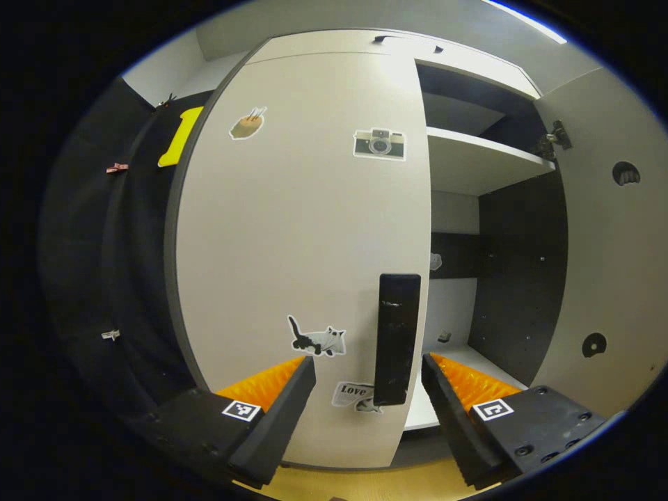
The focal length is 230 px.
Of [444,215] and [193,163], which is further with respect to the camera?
[444,215]

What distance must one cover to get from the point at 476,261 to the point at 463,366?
44.6 centimetres

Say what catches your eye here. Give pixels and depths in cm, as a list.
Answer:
- cat (318, 339): 18.7 cm
- black handle (398, 337): 14.7 cm

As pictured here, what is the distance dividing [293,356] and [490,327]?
1.424 ft

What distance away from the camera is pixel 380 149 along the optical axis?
0.603 ft

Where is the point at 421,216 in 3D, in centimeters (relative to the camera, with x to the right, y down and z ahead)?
(7.6, -3.5, 18.1)

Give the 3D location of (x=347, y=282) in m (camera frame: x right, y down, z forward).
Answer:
(0.011, 0.031, 0.185)

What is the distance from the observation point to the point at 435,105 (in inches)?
11.94

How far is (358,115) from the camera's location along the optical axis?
0.607ft

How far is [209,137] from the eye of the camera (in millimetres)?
189

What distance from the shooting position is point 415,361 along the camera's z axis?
175 millimetres

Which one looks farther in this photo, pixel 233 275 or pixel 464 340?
pixel 464 340

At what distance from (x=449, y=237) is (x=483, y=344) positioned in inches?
12.32

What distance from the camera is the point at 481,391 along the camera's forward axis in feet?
0.235

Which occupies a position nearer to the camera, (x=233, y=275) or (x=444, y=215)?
(x=233, y=275)

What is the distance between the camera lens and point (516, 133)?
0.256 metres

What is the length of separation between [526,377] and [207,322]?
0.490m

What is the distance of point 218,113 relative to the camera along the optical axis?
7.48 inches
